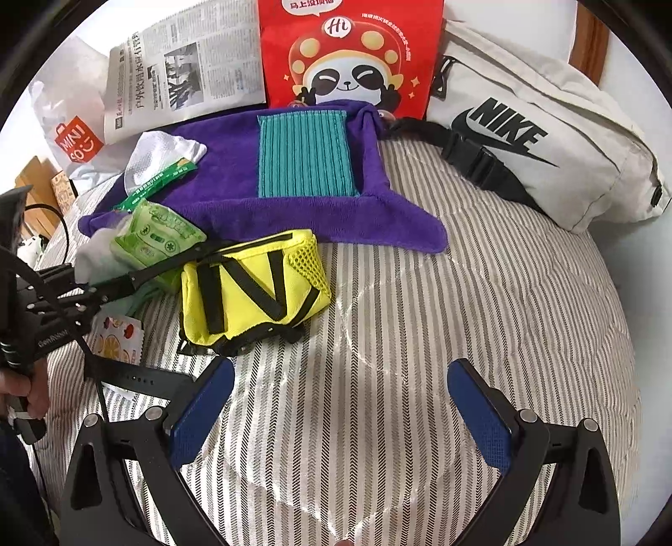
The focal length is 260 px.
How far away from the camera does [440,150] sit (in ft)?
0.974

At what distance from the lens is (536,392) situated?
0.456 feet

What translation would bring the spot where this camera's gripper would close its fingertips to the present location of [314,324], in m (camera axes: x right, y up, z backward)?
(-0.019, 0.011, -0.041)

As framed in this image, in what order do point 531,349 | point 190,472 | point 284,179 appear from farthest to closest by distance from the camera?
point 284,179 > point 531,349 > point 190,472

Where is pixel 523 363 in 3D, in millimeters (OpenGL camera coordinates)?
(136, -58, -152)

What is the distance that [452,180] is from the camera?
261 millimetres

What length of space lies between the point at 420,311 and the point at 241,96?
0.360 metres

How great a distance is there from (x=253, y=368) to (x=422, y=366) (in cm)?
10.9

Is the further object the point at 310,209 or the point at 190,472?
the point at 310,209

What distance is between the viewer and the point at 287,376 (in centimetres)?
15.1

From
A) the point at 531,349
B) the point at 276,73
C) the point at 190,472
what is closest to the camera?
the point at 190,472

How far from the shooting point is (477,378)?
0.279 ft

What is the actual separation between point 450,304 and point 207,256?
0.590ft

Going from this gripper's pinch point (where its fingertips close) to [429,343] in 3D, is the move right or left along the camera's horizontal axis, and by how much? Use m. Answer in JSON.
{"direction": "right", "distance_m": 0.058}

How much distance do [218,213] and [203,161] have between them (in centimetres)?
15.9

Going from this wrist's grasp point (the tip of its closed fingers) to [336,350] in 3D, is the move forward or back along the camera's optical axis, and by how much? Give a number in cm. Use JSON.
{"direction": "forward", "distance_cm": 3.1}

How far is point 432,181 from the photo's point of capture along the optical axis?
0.256m

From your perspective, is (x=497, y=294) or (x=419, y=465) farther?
(x=497, y=294)

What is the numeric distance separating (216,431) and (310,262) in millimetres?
127

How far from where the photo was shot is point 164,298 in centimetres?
17.8

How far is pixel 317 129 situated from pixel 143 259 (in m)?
0.196

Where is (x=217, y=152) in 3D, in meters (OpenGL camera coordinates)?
(-0.164, 0.178, -0.282)

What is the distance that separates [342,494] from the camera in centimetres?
11.3

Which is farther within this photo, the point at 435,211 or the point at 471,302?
the point at 435,211

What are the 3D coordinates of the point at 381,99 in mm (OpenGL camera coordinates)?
(55, 251, -280)

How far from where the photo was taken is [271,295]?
16.4 centimetres

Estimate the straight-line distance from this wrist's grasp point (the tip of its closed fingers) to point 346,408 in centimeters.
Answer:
3.9
